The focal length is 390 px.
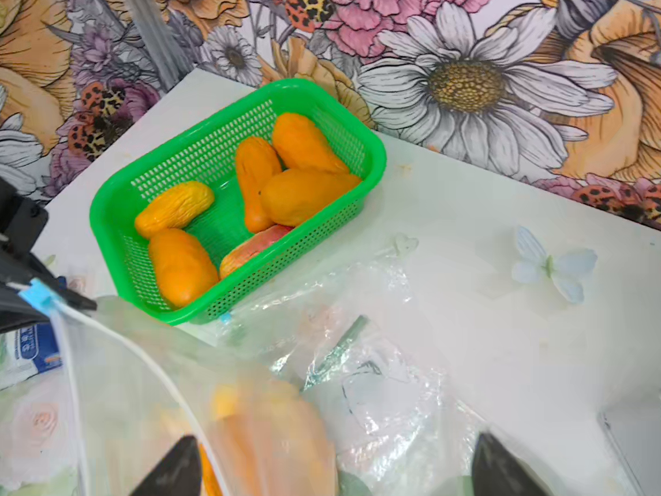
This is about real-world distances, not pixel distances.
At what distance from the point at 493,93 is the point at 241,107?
1.215ft

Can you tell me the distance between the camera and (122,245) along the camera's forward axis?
51.9cm

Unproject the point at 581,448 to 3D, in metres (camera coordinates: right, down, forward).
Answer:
(0.264, 0.195, 0.414)

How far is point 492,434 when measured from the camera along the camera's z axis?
0.430m

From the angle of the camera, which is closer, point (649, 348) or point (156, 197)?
point (649, 348)

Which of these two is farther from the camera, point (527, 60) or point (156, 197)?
point (156, 197)

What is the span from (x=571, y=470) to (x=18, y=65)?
0.911 meters

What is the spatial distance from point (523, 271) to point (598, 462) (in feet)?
0.681

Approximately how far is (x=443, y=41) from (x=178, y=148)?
399 mm

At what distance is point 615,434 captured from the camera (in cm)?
39.9

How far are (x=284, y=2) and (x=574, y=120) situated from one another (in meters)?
0.436

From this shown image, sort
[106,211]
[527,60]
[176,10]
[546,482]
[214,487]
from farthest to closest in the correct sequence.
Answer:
[176,10]
[106,211]
[527,60]
[546,482]
[214,487]

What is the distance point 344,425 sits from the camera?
0.451 meters

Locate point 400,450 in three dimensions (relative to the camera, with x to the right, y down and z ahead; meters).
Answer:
(0.077, 0.205, 0.433)

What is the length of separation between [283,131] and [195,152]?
13.8 cm

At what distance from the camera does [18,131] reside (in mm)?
644

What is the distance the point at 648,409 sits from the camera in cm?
34.4

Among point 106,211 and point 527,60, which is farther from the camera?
point 106,211

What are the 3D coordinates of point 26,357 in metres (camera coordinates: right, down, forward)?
(-0.386, 0.127, 0.503)

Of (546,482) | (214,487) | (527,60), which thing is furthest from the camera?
(527,60)

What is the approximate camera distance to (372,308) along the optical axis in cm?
51.6

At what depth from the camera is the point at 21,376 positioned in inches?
19.82

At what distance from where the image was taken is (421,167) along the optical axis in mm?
617
